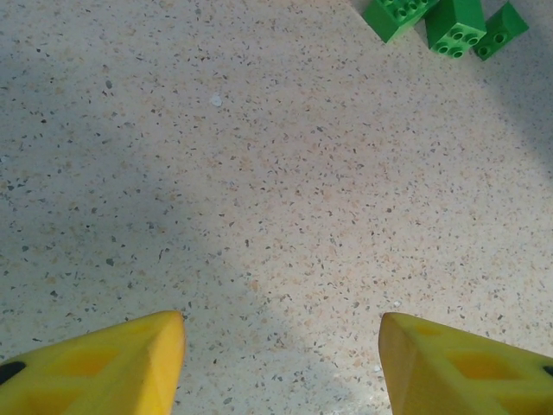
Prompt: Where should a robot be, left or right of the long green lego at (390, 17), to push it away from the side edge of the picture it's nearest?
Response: right

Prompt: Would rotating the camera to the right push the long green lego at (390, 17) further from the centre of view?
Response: no

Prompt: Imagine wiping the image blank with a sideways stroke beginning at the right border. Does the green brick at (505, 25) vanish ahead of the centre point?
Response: yes

